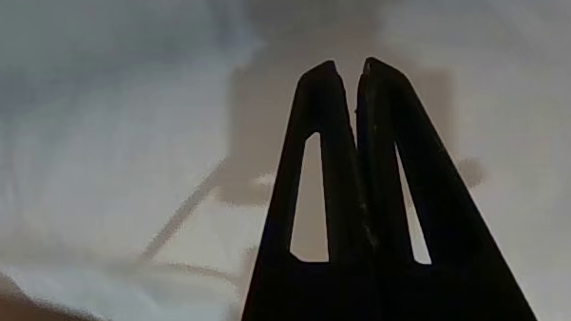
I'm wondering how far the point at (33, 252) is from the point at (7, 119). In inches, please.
3.4 in
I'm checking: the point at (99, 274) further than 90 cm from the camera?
no
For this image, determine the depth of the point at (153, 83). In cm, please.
37.6 cm
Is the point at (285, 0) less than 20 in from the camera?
yes
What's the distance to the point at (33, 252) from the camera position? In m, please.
0.404 m
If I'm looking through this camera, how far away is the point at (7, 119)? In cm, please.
39.3 cm
